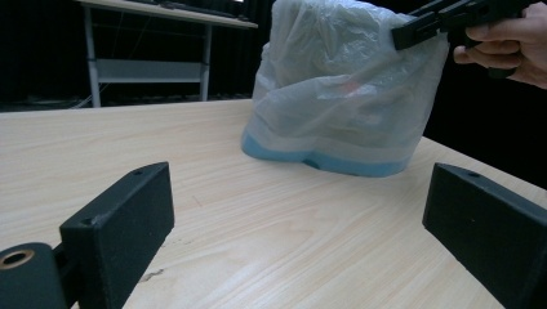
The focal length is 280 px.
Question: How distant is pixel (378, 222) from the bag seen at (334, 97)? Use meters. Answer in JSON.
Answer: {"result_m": 0.153}

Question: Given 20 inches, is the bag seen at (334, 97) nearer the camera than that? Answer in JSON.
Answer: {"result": true}

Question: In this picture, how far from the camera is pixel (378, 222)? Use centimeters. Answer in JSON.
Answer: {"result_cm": 31.4}

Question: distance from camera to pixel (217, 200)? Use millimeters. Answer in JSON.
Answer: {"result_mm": 296}

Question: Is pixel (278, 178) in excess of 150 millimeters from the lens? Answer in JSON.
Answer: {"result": true}

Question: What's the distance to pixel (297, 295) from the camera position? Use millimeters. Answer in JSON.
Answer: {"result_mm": 213}

